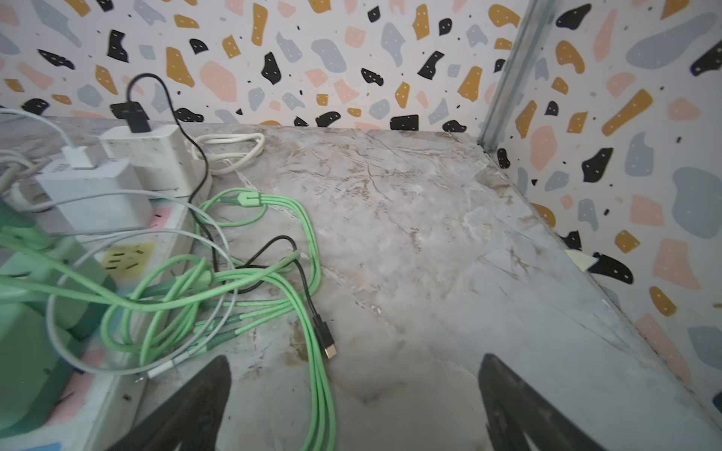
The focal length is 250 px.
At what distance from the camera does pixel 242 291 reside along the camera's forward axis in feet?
0.694

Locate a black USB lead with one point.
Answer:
(323, 340)

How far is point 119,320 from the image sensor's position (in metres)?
0.150

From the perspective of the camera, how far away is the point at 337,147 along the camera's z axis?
408 millimetres

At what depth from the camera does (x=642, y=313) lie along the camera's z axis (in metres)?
0.262

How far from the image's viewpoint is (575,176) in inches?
13.21

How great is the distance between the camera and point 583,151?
1.070ft

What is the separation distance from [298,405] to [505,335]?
0.164 metres

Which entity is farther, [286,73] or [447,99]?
[447,99]

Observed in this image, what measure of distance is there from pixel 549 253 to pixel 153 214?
0.391 meters

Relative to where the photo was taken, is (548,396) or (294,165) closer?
(548,396)

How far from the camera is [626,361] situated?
195 millimetres

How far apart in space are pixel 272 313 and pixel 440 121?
43.9 centimetres

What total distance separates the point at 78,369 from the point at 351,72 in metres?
0.449

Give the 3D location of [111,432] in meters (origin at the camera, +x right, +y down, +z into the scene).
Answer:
(-0.123, 0.098, 0.127)

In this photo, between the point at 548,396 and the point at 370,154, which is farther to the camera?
the point at 370,154

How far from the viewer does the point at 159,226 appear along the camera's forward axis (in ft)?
0.713

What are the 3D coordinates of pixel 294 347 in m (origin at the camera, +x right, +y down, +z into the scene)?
(-0.045, 0.084, 0.186)

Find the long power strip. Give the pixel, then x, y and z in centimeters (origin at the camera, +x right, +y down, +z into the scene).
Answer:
[129, 257], at (-17.2, 2.4, 19.2)
